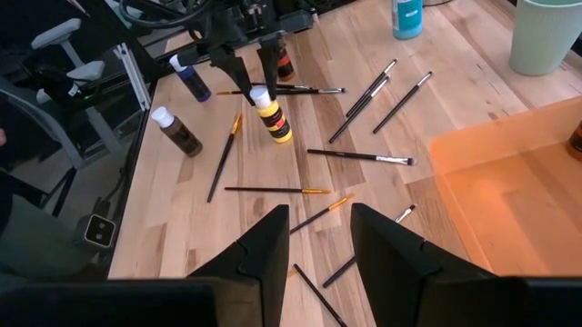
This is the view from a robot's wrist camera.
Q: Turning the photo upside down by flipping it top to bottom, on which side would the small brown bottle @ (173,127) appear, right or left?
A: Left.
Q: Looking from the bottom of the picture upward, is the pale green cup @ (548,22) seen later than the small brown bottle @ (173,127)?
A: Yes.
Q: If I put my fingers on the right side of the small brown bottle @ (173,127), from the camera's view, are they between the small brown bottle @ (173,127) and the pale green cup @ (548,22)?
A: Yes.
